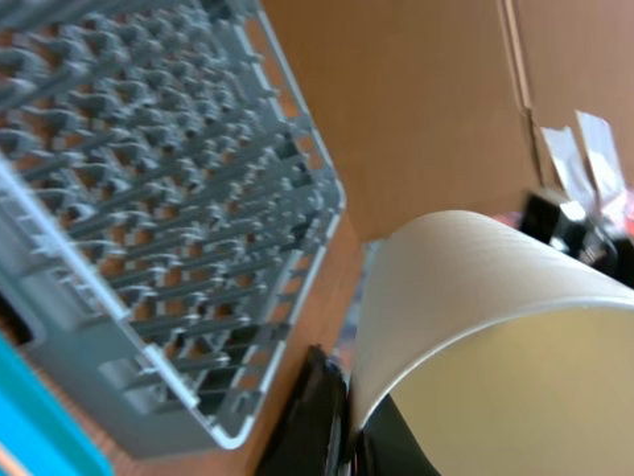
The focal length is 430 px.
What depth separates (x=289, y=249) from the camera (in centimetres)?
65.8

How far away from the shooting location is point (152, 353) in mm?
326

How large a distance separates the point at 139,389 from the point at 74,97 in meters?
0.274

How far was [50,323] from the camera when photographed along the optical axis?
1.058 feet

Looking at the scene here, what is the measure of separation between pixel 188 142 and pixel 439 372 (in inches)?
19.13

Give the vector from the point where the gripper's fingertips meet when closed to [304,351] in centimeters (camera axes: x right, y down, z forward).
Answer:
(-2.6, 14.8, 60.1)

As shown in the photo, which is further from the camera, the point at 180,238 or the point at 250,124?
the point at 250,124

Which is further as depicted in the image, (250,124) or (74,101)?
(250,124)

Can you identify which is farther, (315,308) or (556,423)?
(315,308)

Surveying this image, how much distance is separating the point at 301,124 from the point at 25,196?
48.4cm

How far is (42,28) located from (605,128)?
913mm

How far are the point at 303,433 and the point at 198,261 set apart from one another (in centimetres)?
45.6

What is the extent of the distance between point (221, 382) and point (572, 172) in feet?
2.625

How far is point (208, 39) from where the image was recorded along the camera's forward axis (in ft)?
2.036

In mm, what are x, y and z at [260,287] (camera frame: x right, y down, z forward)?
(-72, 65, 569)

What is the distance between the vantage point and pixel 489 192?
915mm

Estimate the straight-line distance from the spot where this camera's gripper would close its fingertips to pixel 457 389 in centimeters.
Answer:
5.1

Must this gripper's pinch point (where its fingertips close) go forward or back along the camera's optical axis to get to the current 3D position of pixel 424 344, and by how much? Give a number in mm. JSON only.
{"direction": "back", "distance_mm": 25}

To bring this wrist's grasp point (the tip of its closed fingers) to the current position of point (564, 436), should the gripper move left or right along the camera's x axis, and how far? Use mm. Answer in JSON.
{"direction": "right", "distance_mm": 57}

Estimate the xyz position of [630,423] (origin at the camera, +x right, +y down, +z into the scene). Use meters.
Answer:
(0.074, 0.044, 0.095)

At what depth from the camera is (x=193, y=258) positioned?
1.651ft

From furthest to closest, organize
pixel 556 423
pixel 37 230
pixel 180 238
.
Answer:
pixel 180 238
pixel 37 230
pixel 556 423

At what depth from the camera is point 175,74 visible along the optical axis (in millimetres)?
552

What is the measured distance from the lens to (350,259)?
0.965 metres

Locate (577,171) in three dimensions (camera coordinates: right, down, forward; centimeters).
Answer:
(54.4, -13.9, 85.0)

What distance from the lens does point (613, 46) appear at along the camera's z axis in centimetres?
74.6

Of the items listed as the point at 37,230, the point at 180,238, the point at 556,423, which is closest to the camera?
the point at 556,423
